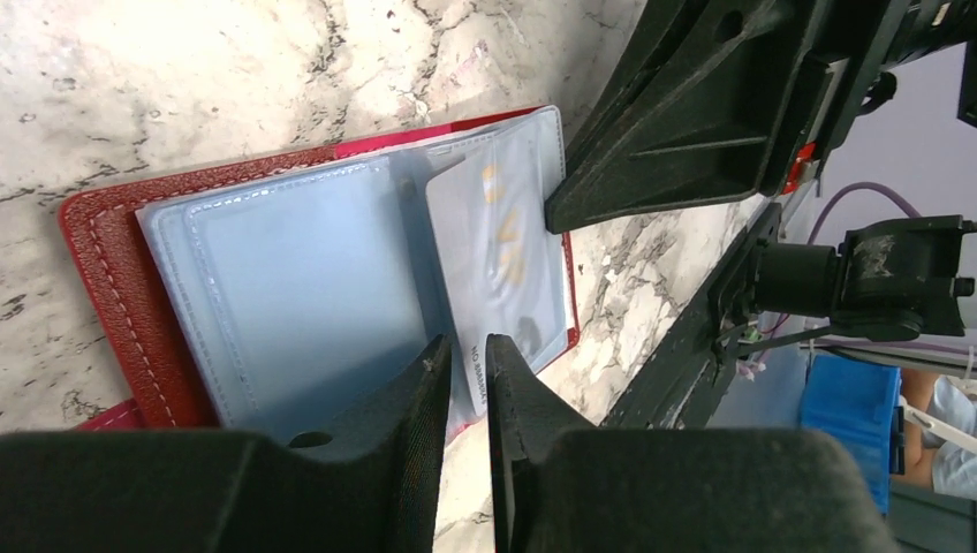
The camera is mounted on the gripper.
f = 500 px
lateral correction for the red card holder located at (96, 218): Left 67 mm.
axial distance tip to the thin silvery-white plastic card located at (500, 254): 31 mm.
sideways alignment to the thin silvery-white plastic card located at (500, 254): Right 10 mm.
